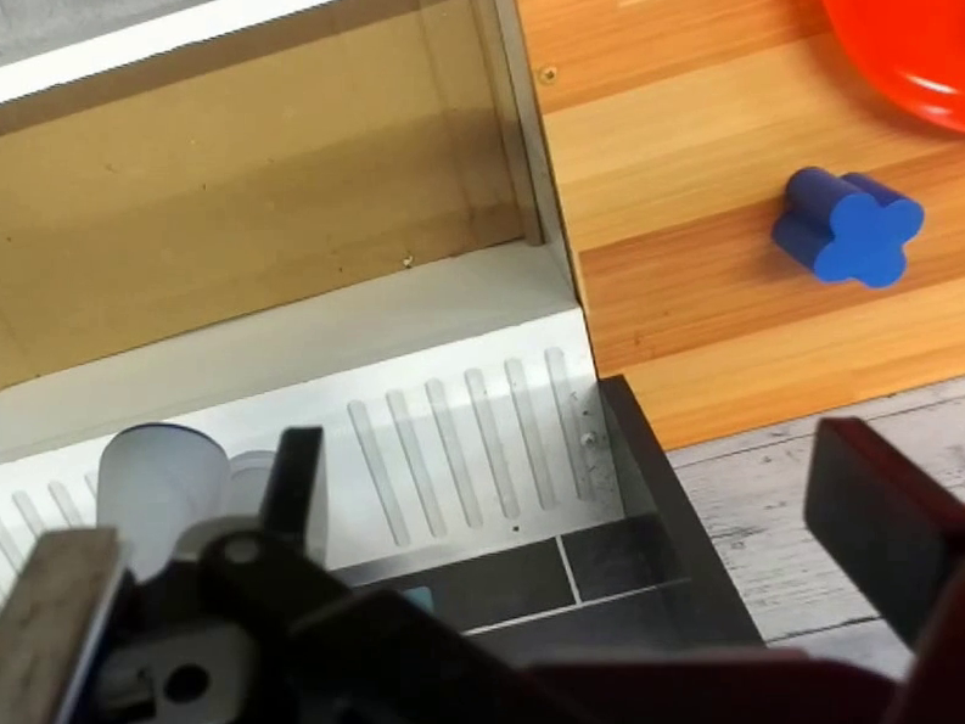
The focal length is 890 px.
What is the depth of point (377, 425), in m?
0.409
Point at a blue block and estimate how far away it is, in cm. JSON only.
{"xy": [853, 230], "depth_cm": 32.9}
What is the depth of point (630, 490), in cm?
38.1
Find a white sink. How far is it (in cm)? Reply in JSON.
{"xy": [123, 51], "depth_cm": 33.7}
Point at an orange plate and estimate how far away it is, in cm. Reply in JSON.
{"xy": [955, 59], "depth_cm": 33.1}
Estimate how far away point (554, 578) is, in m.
0.409
